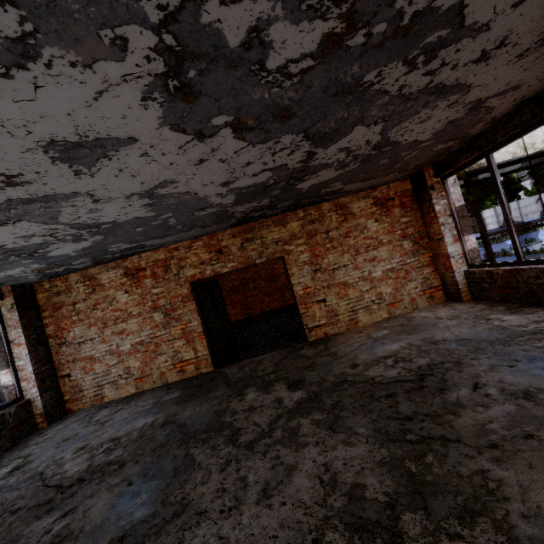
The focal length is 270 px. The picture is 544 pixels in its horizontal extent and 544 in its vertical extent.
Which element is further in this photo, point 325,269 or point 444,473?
point 325,269

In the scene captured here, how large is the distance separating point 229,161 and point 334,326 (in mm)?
4843

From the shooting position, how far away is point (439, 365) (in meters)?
3.65

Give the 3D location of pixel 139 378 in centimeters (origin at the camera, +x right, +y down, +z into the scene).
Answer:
(-319, 257, 655)

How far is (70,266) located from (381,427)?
656 cm

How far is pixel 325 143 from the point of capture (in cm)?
346

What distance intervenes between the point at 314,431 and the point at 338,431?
279 mm

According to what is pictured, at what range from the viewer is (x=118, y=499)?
2.79 meters

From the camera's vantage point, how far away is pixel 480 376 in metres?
3.12

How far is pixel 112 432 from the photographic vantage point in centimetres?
457

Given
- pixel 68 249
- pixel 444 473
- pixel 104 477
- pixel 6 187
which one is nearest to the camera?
pixel 444 473

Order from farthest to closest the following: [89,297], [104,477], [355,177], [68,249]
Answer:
[89,297], [355,177], [68,249], [104,477]

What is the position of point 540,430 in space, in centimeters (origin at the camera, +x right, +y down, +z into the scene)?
(212, 125, 215)

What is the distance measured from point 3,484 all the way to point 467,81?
7.82 metres

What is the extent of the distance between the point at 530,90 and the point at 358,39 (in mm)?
3441

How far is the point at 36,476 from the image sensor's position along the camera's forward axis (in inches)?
149

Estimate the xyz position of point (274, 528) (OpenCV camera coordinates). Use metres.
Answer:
(0.02, 1.85, 1.97)

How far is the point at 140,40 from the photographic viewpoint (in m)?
1.50

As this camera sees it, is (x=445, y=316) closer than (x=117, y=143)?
No

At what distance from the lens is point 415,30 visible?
6.57 ft

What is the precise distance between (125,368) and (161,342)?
106cm

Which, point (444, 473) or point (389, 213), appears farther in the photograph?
point (389, 213)

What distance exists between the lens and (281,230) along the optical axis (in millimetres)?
6754
